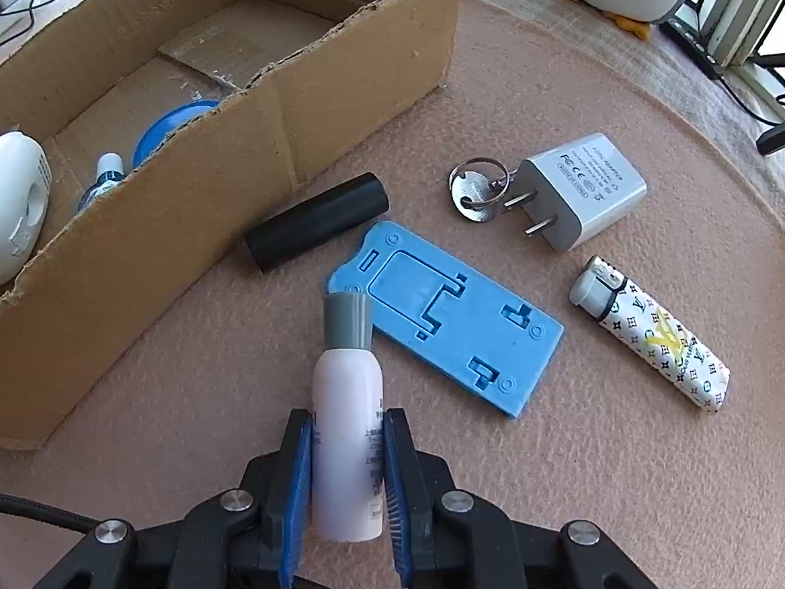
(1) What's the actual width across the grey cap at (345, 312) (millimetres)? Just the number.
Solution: 14
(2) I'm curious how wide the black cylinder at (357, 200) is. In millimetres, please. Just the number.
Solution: 16
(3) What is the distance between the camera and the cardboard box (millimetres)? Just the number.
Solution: 110
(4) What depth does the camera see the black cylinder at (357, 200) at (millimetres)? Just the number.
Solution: 142
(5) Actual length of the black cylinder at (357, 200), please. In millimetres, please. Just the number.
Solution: 51
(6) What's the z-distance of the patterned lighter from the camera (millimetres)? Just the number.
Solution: 128
